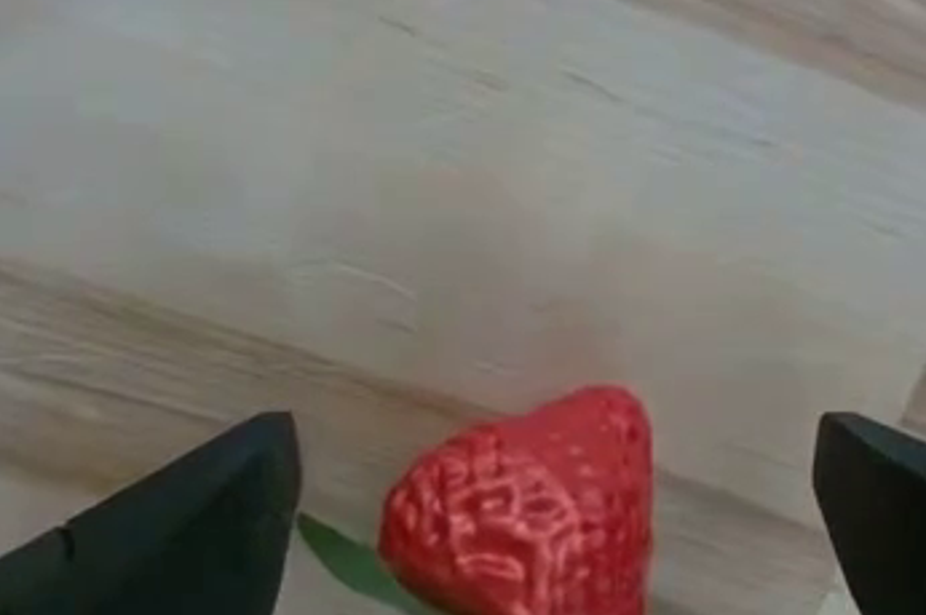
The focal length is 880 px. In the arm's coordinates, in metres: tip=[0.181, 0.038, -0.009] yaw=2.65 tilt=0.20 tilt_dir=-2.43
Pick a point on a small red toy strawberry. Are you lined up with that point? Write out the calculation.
Small red toy strawberry: at (525, 525)
Spot straight below the gripper: (583, 450)
Offset right in the image ≈ -0.009 m
Offset up in the image ≈ 0.001 m
Image right, in the arm's axes = (cos(yaw), sin(yaw)) = (cos(2.65), sin(2.65)) = (-0.882, 0.472)
Image up, in the arm's axes = (-sin(yaw), cos(yaw)) = (-0.472, -0.882)
Move = offset right × image right + offset up × image up = -0.009 × (-0.882, 0.472) + 0.001 × (-0.472, -0.882) = (0.007, -0.005) m
New position = tip + move = (0.181, 0.038) + (0.007, -0.005) = (0.188, 0.033) m
Distance to move = √(0.007² + (-0.005)²) = 0.009 m
Lined up (within 0.02 m)? 0.009 < 0.02, so yes
